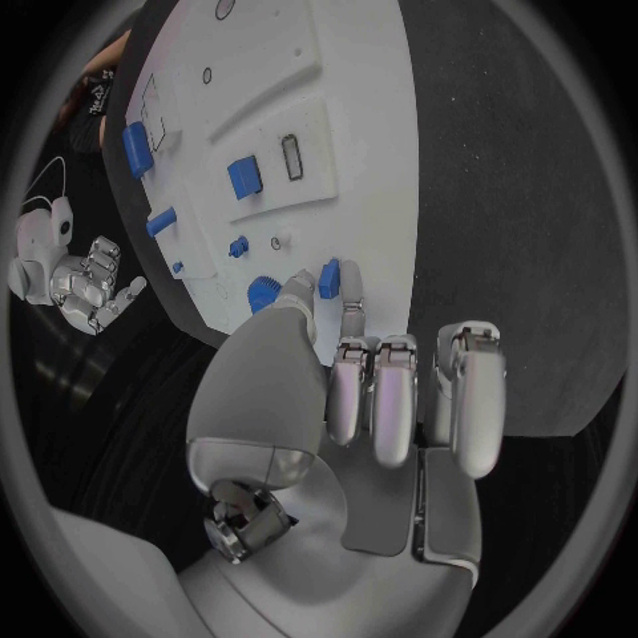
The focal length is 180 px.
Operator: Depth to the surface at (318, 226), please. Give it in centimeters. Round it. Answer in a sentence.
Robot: By my estimate, the surface at (318, 226) is 13 centimeters from the camera.
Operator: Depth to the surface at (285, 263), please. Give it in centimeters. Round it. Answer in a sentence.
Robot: By my estimate, the surface at (285, 263) is 16 centimeters from the camera.
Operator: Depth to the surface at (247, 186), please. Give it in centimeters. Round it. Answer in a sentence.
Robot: By my estimate, the surface at (247, 186) is 10 centimeters from the camera.
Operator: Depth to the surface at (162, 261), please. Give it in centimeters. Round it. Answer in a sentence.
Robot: By my estimate, the surface at (162, 261) is 31 centimeters from the camera.
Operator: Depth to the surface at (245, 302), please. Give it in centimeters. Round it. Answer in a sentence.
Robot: By my estimate, the surface at (245, 302) is 22 centimeters from the camera.
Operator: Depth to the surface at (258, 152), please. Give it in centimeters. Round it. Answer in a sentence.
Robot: By my estimate, the surface at (258, 152) is 10 centimeters from the camera.
